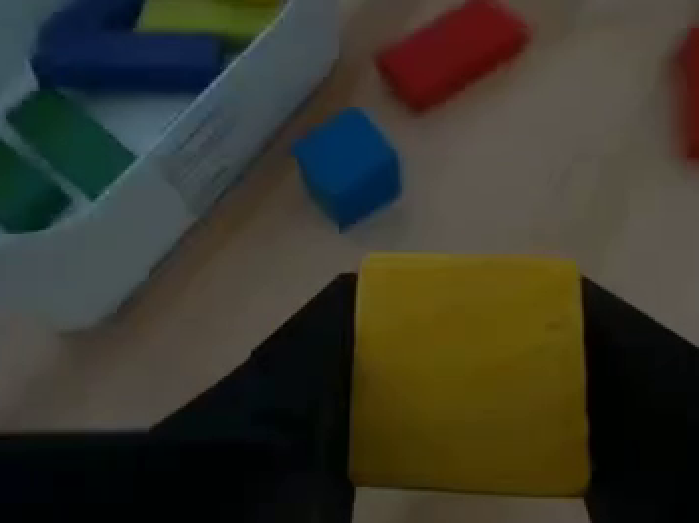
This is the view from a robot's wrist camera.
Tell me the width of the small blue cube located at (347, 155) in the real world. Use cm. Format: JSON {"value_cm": 3.4}
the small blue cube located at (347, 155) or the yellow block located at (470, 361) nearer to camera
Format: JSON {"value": "yellow block"}
